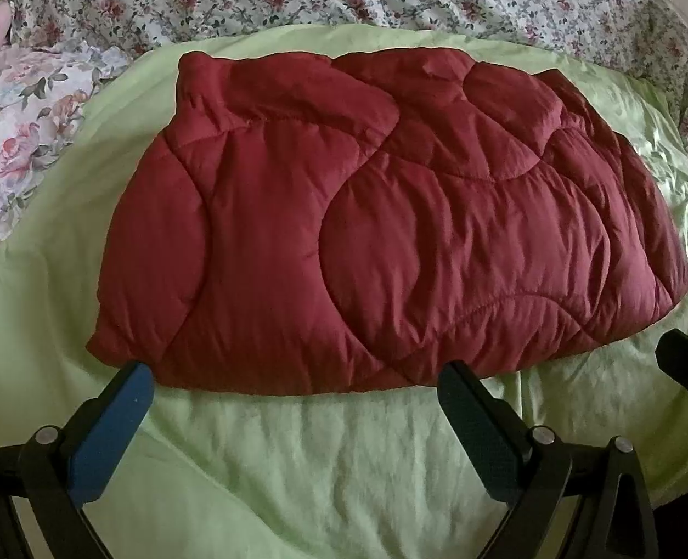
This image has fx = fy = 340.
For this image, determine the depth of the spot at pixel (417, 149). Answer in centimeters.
20.2

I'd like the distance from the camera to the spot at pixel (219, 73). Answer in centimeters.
24.9

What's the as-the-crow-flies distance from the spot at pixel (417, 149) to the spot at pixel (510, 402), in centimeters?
19.2

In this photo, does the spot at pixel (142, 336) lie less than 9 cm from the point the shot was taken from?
No

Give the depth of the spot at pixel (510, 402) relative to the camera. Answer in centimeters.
22.3

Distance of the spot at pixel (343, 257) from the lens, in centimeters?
16.9

